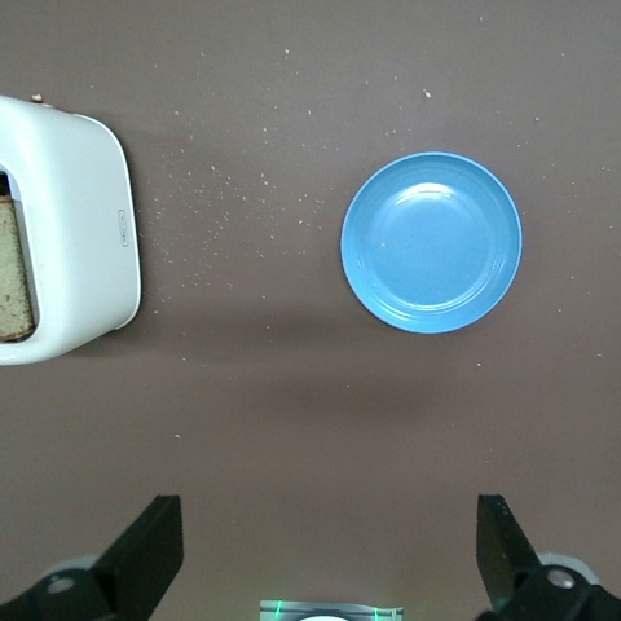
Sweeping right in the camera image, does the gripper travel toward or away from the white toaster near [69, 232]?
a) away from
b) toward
a
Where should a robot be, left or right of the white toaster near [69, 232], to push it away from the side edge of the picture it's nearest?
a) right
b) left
b
